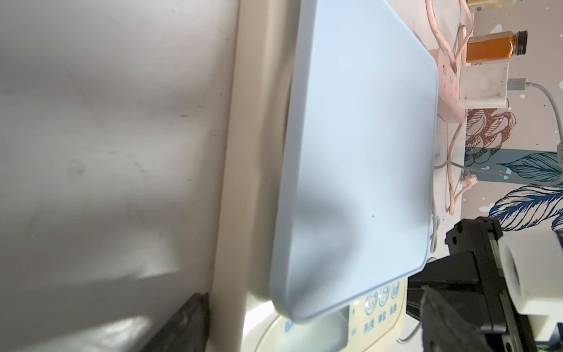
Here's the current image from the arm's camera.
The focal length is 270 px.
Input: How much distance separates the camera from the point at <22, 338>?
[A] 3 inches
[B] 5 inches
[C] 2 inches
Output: A
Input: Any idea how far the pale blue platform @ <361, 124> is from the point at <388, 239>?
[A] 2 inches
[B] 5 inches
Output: A
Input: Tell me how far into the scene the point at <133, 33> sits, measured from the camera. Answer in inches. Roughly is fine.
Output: 3 inches
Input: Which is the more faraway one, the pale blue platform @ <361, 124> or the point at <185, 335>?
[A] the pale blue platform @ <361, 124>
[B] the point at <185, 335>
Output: A
